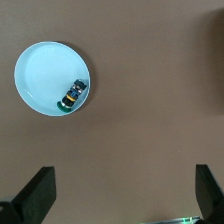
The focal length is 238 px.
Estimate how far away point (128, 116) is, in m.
0.604
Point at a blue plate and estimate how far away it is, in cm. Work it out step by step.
Location: (43, 74)
Endpoints: (14, 79), (90, 79)
Size in pixels = 90 - 14 = 76 px
Real size ~ 18.7 cm
Depth = focal length * real size / size in pixels = 238 * 18.7 / 76 = 58.6 cm
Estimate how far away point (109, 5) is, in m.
0.542
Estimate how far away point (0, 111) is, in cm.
61.5
